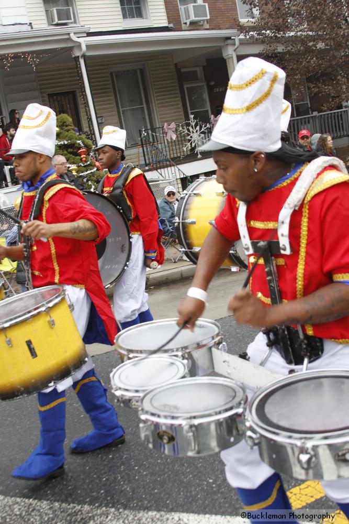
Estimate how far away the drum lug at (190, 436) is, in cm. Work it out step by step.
Edge pixels: (189, 424), (194, 450)
Real span ≈ 8.5 cm
Span in pixels = √((194 − 189)² + (450 − 424)²) = 26 px
Focal length ≈ 620 px
Distance from the camera = focal length × real span ÷ span in pixels = 620 × 8.5 ÷ 26 = 202.7 cm
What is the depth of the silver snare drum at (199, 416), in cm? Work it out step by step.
Edge pixels: (139, 416), (244, 416)
Real span ≈ 34.8 cm
Span in pixels = 244 − 139 = 105 px
Distance from the camera = focal length × real span ÷ span in pixels = 620 × 34.8 ÷ 105 = 205.5 cm
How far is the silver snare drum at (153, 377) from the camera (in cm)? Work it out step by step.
Edge pixels: (119, 402), (185, 360)
Real span ≈ 31.5 cm
Span in pixels = √((185 − 119)² + (402 − 360)²) = 78 px
Distance from the camera = focal length × real span ÷ span in pixels = 620 × 31.5 ÷ 78 = 250.4 cm
